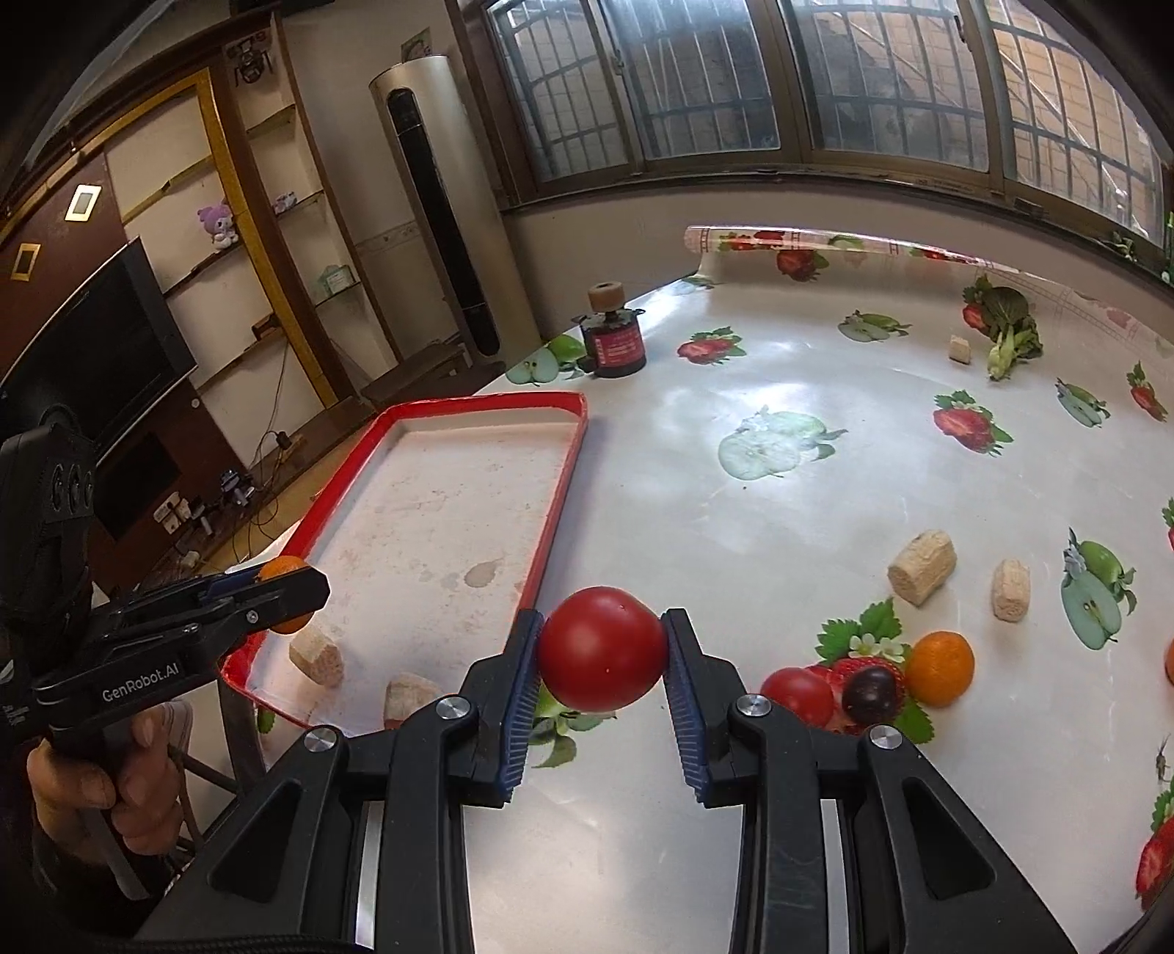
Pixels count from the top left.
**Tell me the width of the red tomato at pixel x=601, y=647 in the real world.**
About 1.3 inches, judging by the image.

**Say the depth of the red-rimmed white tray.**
I'd estimate 12.3 inches.

